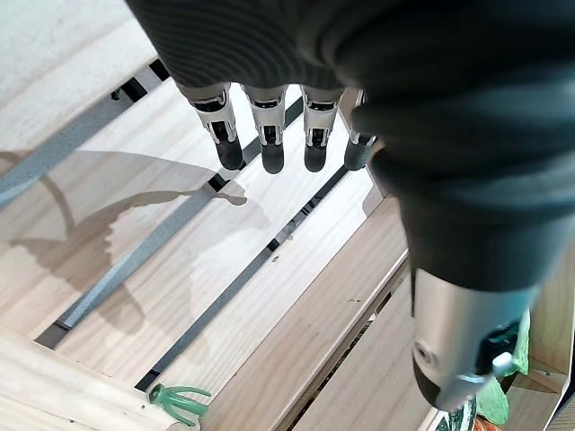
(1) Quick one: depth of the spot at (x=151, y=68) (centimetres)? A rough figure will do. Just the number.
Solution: 17
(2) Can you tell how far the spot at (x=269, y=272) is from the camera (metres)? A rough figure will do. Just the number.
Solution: 0.25
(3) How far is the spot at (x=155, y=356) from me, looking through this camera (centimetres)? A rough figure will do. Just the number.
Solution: 22
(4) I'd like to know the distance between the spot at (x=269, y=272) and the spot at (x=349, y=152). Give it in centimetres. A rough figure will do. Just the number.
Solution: 13
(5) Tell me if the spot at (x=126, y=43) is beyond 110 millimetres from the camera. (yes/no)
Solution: yes
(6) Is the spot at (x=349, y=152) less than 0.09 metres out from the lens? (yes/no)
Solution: no
